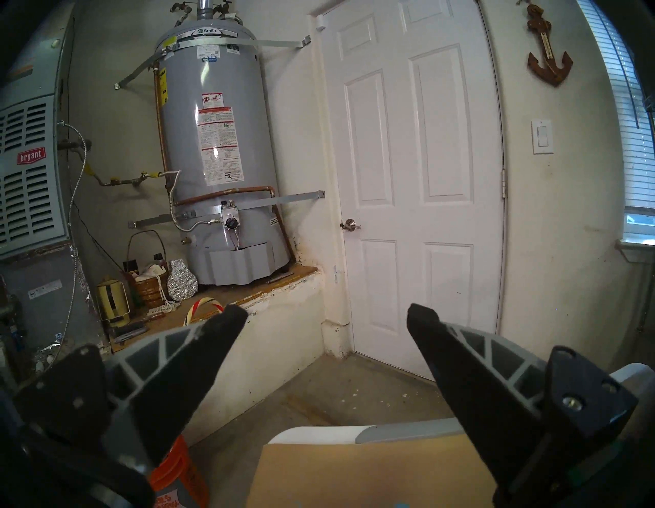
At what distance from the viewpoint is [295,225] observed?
1652 millimetres

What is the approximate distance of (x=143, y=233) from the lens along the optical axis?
4.377 ft

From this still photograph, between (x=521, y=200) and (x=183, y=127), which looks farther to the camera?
(x=183, y=127)

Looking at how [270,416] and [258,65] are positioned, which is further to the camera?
[258,65]

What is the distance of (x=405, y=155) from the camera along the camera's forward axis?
1090 millimetres

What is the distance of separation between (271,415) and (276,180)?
1.351m

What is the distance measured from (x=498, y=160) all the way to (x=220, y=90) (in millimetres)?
1296

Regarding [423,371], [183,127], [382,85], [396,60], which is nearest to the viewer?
[396,60]

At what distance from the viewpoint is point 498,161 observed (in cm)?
84.1

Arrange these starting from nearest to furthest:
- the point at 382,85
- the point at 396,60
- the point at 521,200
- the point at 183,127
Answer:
the point at 521,200 < the point at 396,60 < the point at 382,85 < the point at 183,127

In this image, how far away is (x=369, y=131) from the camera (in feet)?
3.851

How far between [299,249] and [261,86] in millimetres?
1044

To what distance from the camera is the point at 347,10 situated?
105.4 centimetres

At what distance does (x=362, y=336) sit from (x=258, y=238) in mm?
868

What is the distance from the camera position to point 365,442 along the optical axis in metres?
0.274

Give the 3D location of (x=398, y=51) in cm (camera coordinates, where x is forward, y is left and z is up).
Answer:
(97.0, -31.5, 88.3)

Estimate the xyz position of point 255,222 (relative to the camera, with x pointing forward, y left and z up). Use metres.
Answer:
(1.322, 0.380, 0.163)

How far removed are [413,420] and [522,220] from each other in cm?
99.2

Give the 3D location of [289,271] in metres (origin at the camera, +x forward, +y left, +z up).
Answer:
(1.583, 0.233, -0.118)

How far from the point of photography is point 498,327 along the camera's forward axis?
37.73 inches

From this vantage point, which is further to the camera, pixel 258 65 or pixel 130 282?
pixel 258 65

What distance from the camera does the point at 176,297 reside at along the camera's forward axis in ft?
4.030

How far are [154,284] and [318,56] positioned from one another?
1460 millimetres
